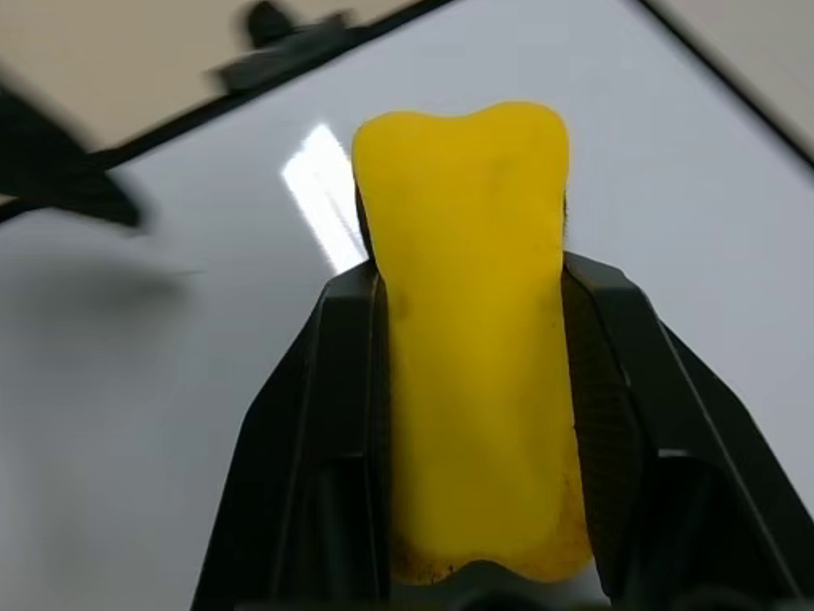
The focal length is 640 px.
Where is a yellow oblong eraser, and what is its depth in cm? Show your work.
Position in the image: (463, 192)
Edge pixels: (459, 119), (482, 558)
Apparent span = √((482 - 459)² + (558 - 119)²) = 440 px
True span ≈ 6.2 cm
Depth = focal length · true span / apparent span = 640 · 6.2 / 440 = 9.0 cm
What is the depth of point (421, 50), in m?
0.14
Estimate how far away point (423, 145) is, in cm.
9.9
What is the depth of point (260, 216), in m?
0.12
